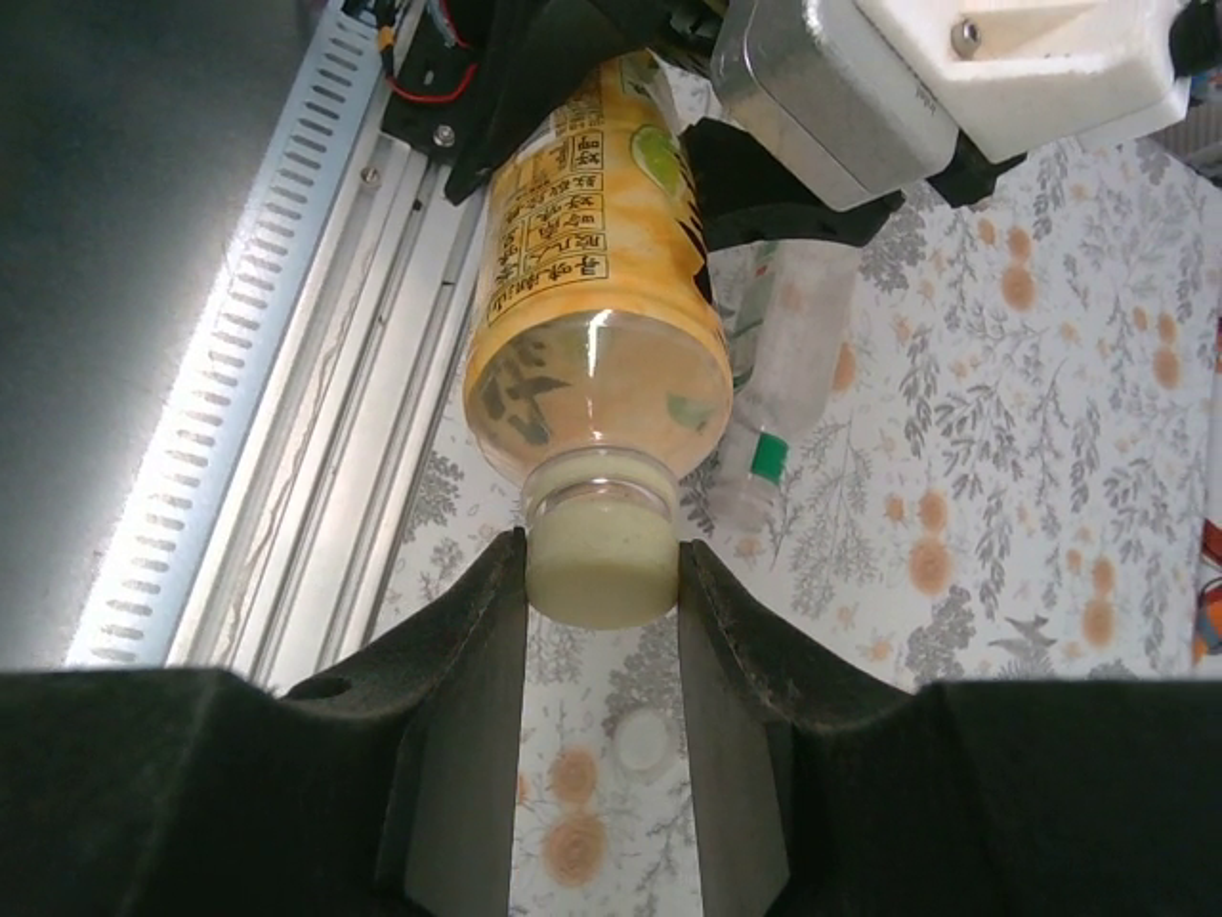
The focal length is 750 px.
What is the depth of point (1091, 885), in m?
0.030
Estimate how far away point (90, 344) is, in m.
0.370
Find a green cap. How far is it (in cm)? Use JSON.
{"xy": [770, 449], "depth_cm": 45.9}
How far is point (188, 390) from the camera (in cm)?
38.5
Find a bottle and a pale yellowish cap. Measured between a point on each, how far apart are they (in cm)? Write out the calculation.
Bottle: at (596, 386), depth ≈ 15.4 cm
Pale yellowish cap: at (600, 545), depth ≈ 13.8 cm
Gap across the image ≈ 3.1 cm
Depth gap = 15.4 − 13.8 = 1.6 cm
Straight-line distance = √(gap across the image² + depth gap²) = √(3.1² + 1.6²) = 3.5 cm
